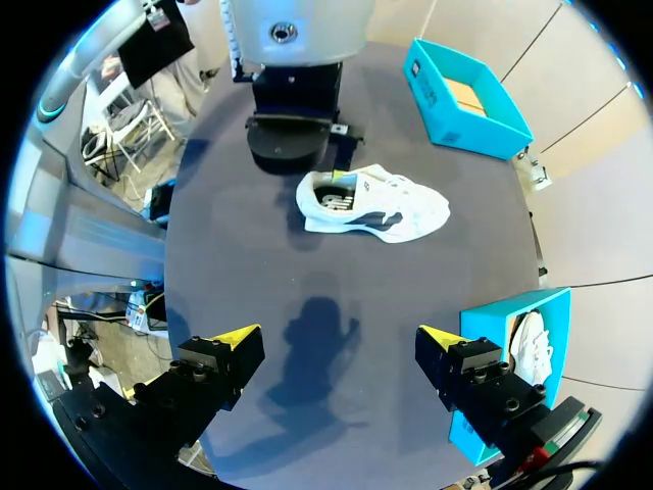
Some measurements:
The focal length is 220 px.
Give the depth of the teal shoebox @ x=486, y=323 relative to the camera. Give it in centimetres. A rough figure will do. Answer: I'd estimate 31 centimetres.
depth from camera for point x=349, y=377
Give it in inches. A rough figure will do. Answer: About 14 inches.
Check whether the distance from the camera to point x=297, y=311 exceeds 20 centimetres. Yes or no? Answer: yes
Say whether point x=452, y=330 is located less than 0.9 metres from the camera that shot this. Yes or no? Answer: yes
